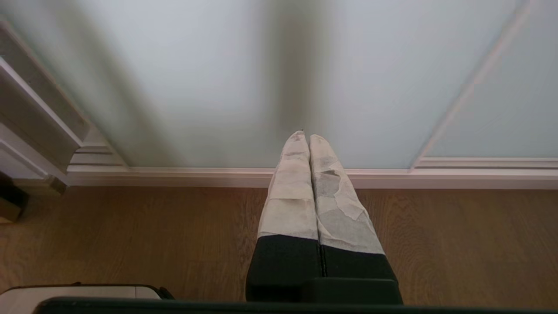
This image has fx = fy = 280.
Tell me how far it is between the spot at column 539, row 81 and the spot at column 340, row 45. Use metres. Roughly is fine.
=> Somewhere around 0.41 m.
How far off is the floor at pixel column 130, row 239 from whoever took this picture in metres? Roughly is fine.
=> The floor at pixel column 130, row 239 sits about 0.78 m away.
From the floor at pixel column 130, row 239, how far is the spot at column 475, row 292 in metres? Roughly is fine.
=> About 0.93 m.
Which lies at the greater depth: the spot at column 430, row 188 or the spot at column 143, row 34?
=> The farther one is the spot at column 430, row 188.
What's farther from the viewpoint: the spot at column 475, row 292 or the spot at column 539, row 81?
=> The spot at column 475, row 292.
Estimate how far the spot at column 143, row 34 lies from the spot at column 246, row 187 in the physical scene. Use metres. Roughly is fine.
=> Estimated: 0.51 m.
I'm trying to figure out if the spot at column 340, row 45 or the spot at column 298, row 101 is closer to the camera. Which?
=> That's the spot at column 340, row 45.
Quick one: depth of the spot at column 246, row 187 in metres? Roughly is fine.
=> Depth: 0.87 m.
